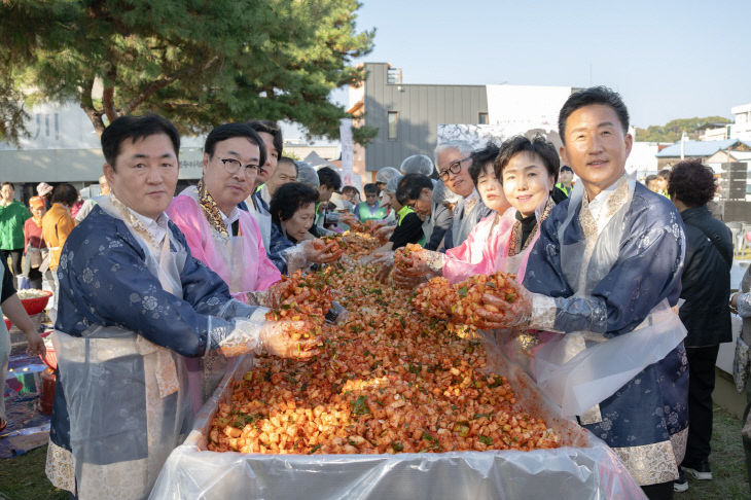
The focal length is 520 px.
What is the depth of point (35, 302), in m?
5.480
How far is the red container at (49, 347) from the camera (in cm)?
402.3
